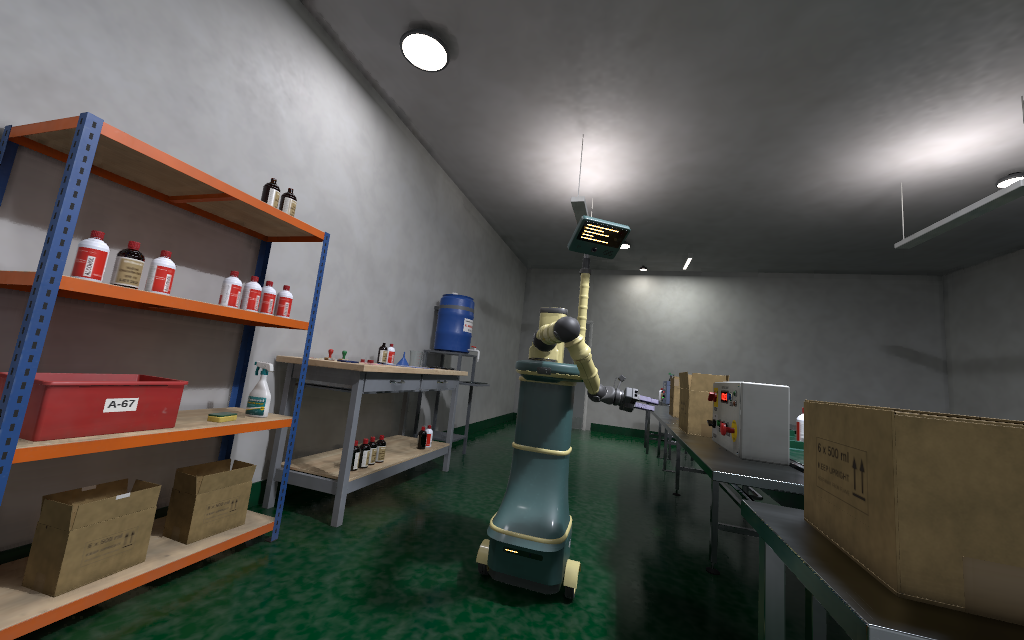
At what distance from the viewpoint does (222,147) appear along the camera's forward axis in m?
1.96

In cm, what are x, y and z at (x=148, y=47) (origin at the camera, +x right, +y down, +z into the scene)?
(-159.2, -119.4, 164.4)

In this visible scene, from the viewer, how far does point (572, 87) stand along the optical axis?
2827mm

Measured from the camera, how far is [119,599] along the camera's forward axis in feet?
4.42

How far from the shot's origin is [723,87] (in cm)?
268.5

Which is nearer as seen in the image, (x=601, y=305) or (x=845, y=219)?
(x=845, y=219)

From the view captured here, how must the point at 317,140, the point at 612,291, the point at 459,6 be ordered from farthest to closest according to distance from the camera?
the point at 612,291, the point at 317,140, the point at 459,6

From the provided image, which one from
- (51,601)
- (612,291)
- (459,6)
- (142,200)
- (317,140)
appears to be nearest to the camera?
(51,601)

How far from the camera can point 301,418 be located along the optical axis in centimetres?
254.6

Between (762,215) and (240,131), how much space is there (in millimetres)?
5143

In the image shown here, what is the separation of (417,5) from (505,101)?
925mm

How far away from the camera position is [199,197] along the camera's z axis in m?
1.67

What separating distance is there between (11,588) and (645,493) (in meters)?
3.56

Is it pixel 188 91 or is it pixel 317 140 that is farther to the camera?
pixel 317 140

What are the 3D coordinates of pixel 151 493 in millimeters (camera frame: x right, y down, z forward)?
(-1366, 657, 1422)

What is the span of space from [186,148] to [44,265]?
1009 millimetres

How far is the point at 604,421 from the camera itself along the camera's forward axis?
22.846 ft

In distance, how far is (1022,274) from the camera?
4690 millimetres

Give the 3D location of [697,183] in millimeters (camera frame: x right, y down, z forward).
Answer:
(1961, -1443, 3969)

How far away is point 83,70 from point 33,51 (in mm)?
129

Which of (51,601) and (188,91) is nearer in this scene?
(51,601)

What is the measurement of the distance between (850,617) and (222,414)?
2.08 m

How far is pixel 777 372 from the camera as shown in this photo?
6313 millimetres
